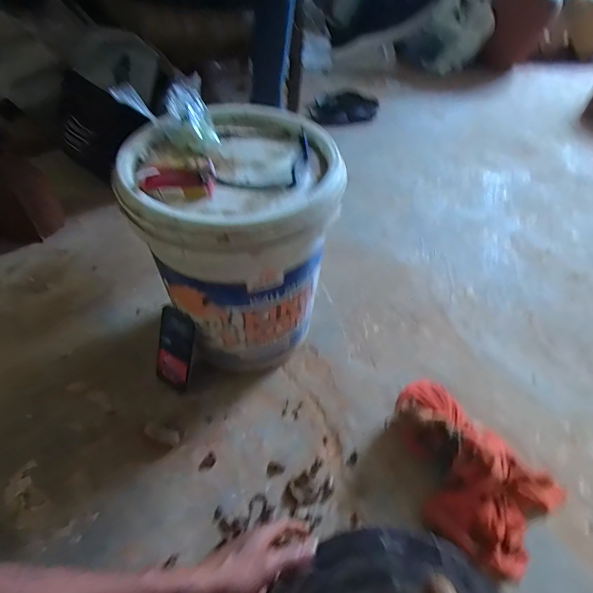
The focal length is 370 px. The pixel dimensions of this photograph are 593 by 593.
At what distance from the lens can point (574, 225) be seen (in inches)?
40.43

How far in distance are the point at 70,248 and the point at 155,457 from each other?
55.1 cm

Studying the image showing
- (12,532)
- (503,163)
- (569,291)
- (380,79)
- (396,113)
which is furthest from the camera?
(380,79)

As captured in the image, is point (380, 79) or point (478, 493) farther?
point (380, 79)

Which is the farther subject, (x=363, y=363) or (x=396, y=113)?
(x=396, y=113)

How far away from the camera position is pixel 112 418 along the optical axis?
0.66 metres

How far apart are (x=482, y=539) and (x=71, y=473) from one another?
62.6cm

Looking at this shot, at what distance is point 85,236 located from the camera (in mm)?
894

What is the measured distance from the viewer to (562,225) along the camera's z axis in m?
1.03

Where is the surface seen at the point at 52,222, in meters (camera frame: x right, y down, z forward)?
(-0.704, -0.214, 1.081)

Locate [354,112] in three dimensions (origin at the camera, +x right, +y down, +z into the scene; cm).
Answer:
(20.8, -66.1, 134.1)

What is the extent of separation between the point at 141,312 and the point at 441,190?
0.91m

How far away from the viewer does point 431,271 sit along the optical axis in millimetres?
913

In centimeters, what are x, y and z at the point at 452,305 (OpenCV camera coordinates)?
(35.2, 1.9, 84.2)

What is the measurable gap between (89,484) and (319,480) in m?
0.36

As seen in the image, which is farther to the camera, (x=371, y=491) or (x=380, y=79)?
(x=380, y=79)

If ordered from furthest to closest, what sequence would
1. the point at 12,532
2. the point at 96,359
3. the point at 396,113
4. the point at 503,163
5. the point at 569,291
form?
the point at 396,113 > the point at 503,163 > the point at 569,291 > the point at 96,359 > the point at 12,532

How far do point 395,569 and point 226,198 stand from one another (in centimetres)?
50.8

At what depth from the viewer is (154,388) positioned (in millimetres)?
686

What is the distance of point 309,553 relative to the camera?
43.1cm

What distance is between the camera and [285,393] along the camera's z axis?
69.1cm

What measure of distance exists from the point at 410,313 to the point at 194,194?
545mm

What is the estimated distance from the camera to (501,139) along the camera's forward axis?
4.387 feet
